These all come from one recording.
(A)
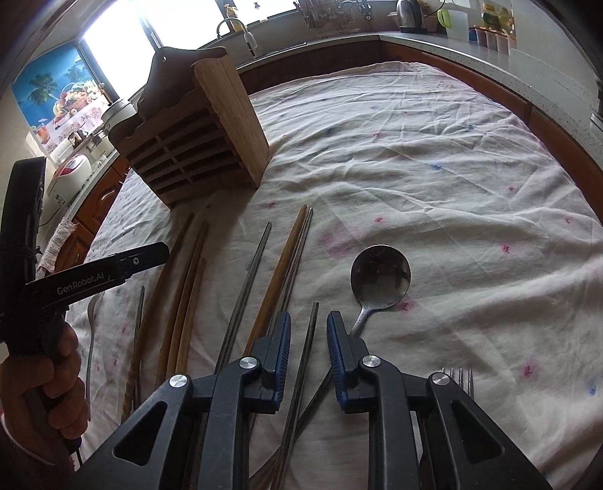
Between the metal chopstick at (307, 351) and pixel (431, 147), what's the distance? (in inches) About 8 inches
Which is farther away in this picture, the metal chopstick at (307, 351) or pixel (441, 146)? Pixel (441, 146)
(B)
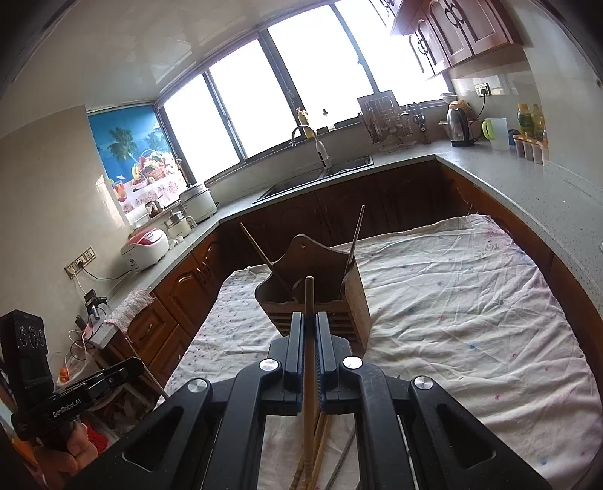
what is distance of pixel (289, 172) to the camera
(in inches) About 71 inches
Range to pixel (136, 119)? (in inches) About 59 inches
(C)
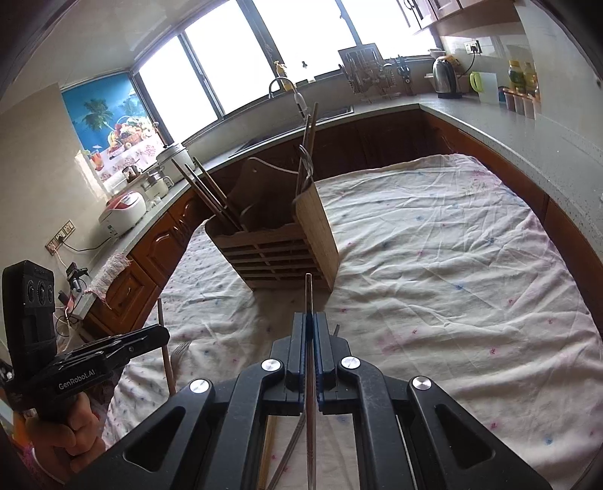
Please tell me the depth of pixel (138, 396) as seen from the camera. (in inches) About 11 inches
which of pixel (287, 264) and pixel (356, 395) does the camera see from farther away Pixel (287, 264)
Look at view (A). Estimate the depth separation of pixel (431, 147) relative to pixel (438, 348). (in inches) About 3 inches
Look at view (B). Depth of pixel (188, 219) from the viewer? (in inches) About 62 inches
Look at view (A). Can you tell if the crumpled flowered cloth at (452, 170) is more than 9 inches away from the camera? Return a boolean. False
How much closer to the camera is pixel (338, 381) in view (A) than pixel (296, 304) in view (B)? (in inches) 10 inches
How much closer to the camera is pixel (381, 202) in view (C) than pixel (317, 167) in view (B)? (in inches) 52 inches
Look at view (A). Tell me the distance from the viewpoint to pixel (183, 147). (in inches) About 7 inches
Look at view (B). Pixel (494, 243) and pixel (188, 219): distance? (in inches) About 70 inches
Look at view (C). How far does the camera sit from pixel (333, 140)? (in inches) About 44 inches
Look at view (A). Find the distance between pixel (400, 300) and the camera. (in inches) About 5 inches
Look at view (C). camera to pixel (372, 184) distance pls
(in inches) About 19 inches
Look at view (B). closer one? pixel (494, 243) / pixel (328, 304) Pixel (328, 304)
